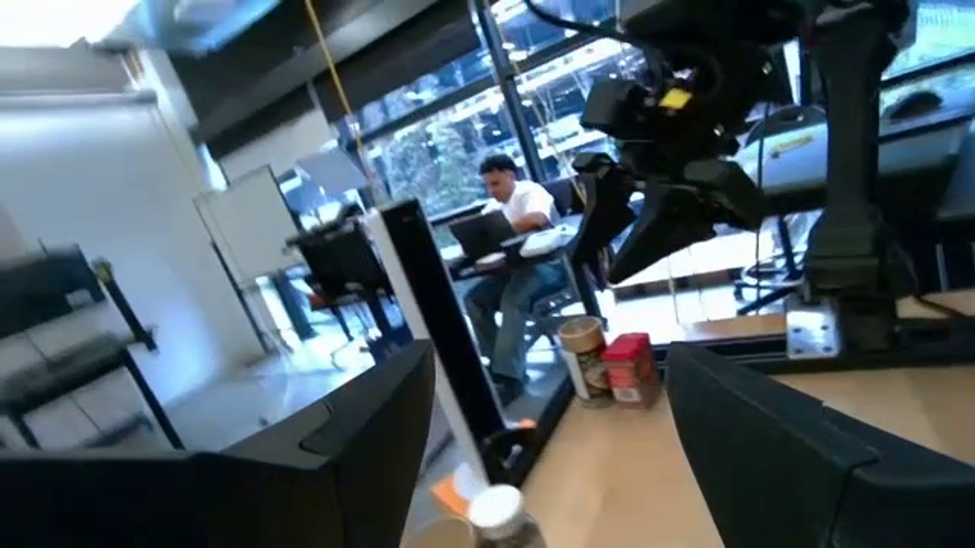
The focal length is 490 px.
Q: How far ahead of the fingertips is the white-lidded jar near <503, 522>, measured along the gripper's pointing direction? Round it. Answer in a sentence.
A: The forward distance from the fingertips along the approach axis to the white-lidded jar near <503, 522> is 19 cm.
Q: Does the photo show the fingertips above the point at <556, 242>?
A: No.
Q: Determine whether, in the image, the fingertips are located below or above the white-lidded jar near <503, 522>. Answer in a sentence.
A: In the image, the fingertips are above the white-lidded jar near <503, 522>.
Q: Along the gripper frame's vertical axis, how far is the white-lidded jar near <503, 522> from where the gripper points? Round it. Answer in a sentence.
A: For the arm to point straight at the white-lidded jar near <503, 522>, its up/down shift in the tool frame is 24 cm down.
